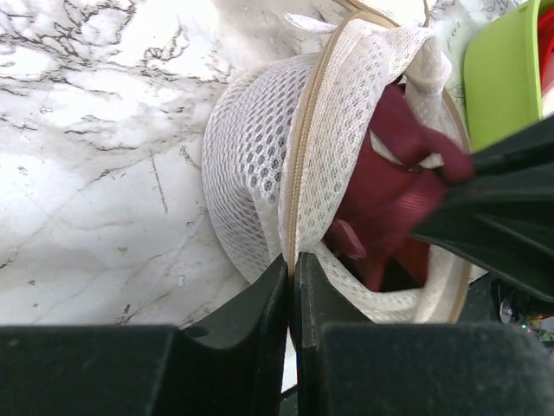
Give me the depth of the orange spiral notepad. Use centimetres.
Not in this picture

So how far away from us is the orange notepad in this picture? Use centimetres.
Can't see any orange notepad

Give a pixel on the bra, and its distance along the optical axis in centimetres.
(x=392, y=191), 12.7 centimeters

